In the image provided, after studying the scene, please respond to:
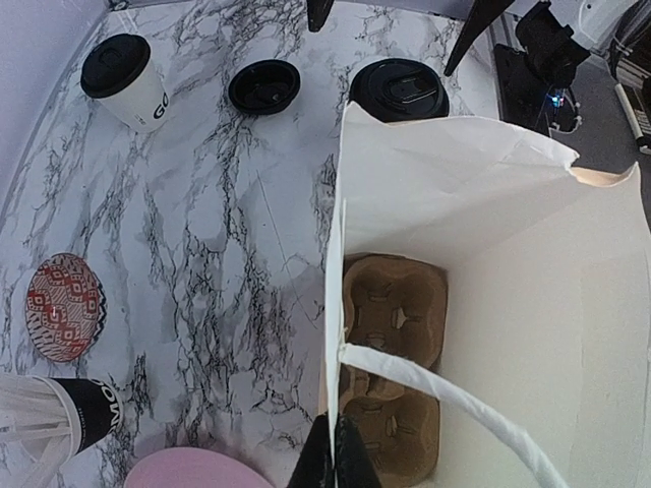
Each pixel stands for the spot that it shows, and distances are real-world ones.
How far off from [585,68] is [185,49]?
0.682 meters

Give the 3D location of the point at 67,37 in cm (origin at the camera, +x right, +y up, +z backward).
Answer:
(-49.0, 39.7, -41.9)

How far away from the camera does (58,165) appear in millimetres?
379

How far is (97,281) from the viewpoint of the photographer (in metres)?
0.296

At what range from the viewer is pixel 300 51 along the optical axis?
42.0cm

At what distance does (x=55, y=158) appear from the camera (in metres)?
0.382

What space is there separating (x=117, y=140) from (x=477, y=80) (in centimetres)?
50.5

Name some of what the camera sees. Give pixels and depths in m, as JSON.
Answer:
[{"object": "brown cardboard cup carrier", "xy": [395, 325], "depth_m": 0.307}, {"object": "red patterned dish", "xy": [64, 305], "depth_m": 0.321}]

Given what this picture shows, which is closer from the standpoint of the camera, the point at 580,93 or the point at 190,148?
the point at 190,148

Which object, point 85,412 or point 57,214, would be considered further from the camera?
point 57,214

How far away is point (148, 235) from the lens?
35.7 centimetres

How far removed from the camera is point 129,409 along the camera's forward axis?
311mm

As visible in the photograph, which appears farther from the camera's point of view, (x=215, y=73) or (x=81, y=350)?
(x=215, y=73)

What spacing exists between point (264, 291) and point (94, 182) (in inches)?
10.99

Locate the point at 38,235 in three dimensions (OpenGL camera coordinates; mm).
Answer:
(-406, 22, -355)

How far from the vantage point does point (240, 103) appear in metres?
0.373

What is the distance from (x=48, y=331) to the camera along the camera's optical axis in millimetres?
294

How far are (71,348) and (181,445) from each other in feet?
0.540
